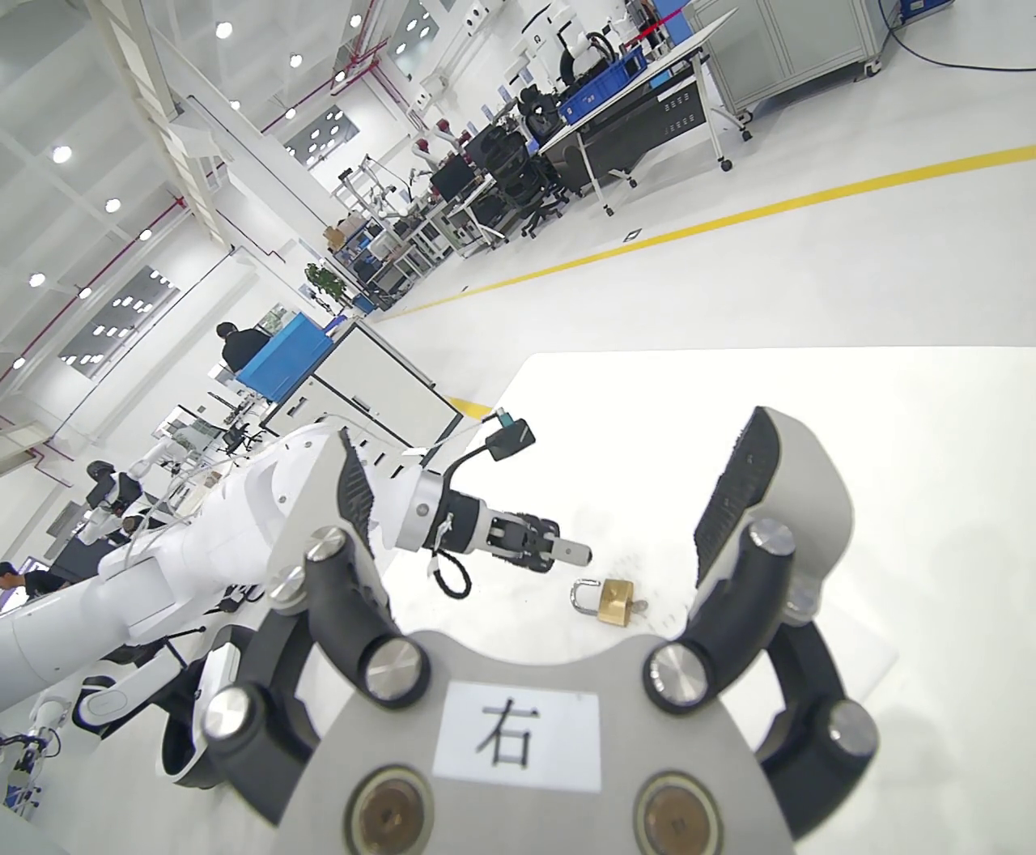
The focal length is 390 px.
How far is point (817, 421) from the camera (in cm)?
39.6
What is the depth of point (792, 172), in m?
1.965
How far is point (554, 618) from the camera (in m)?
0.462
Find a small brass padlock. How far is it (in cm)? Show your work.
Position in the image: (617, 606)
Opposite edges: (603, 621), (613, 579)
Apparent size = sqrt((613 - 603)^2 + (621 - 579)^2) = 43 px
Real size ≈ 4.5 cm
Depth = focal length * real size / apparent size = 390 * 4.5 / 43 = 40.8 cm
